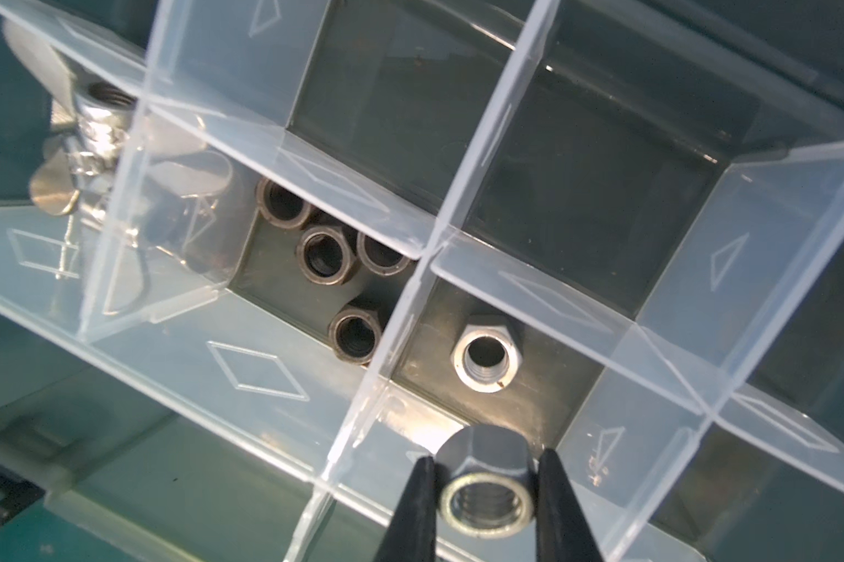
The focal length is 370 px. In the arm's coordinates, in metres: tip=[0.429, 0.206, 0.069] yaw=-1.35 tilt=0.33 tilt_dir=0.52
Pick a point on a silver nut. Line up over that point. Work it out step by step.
Silver nut: at (487, 475)
Spot straight below the gripper: (467, 490)
Gap right in the picture ≈ 0.006 m
Gap up in the picture ≈ 0.012 m
Picture right, in the arm's axes = (cos(yaw), sin(yaw)) = (cos(-1.35), sin(-1.35)) = (0.219, -0.976)
Picture up, in the arm's axes = (-sin(yaw), cos(yaw)) = (0.976, 0.219)
Move = gap right · picture right + gap up · picture up = 0.006 · (0.219, -0.976) + 0.012 · (0.976, 0.219) = (0.013, -0.003) m
New position = tip + move = (0.429, 0.206) + (0.013, -0.003) = (0.442, 0.203) m
Length of the move = √(0.013² + (-0.003)²) = 0.013 m
Lined up already (within 0.02 m)? 0.013 < 0.02, so yes
